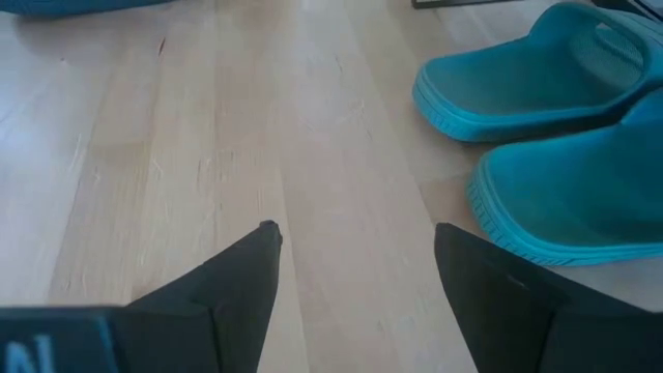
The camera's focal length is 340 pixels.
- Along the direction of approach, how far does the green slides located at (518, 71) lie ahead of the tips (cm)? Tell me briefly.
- To be level with the green slides located at (518, 71), the gripper must still advance 18.9cm.
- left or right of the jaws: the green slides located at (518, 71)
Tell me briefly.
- With the gripper as reference, the green slides located at (518, 71) sits to the right.
